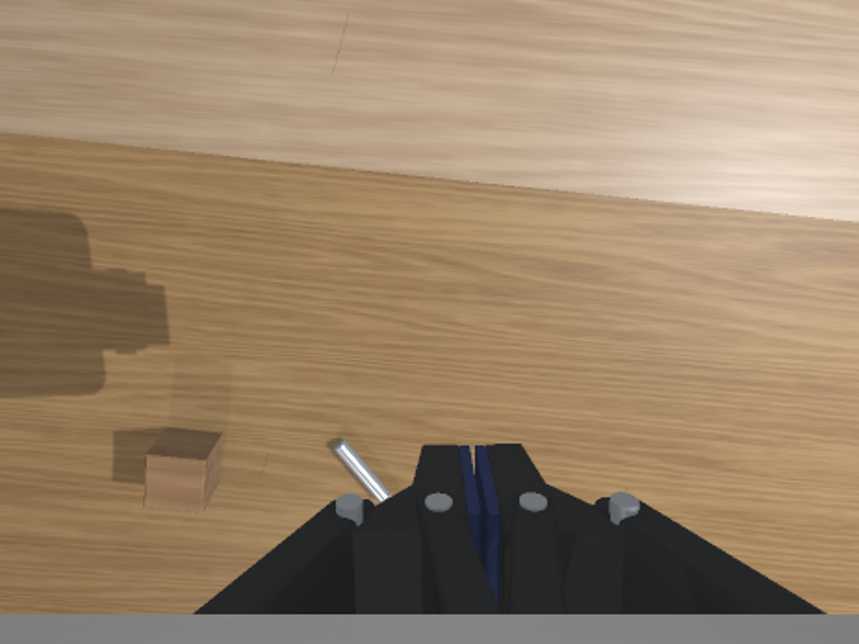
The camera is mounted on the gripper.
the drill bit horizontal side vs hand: left
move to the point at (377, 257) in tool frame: 0.029 m left, then 0.028 m up, then 0.124 m forward
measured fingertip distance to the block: 0.155 m
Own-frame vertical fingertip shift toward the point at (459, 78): up
